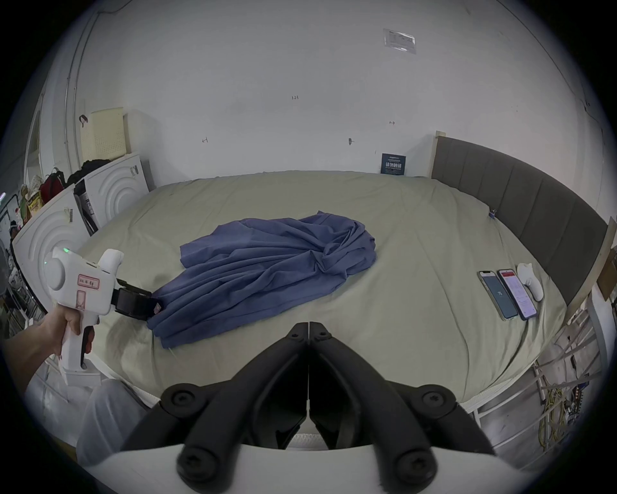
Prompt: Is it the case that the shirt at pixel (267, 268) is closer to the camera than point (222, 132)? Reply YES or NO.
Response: YES

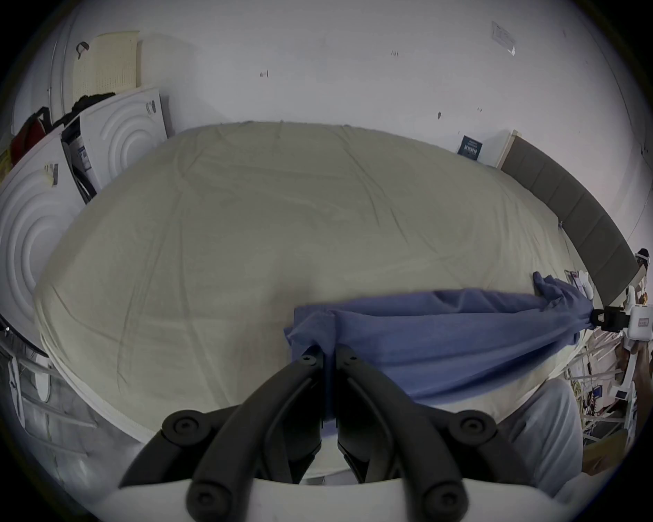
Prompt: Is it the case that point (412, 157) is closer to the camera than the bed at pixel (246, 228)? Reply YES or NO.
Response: NO

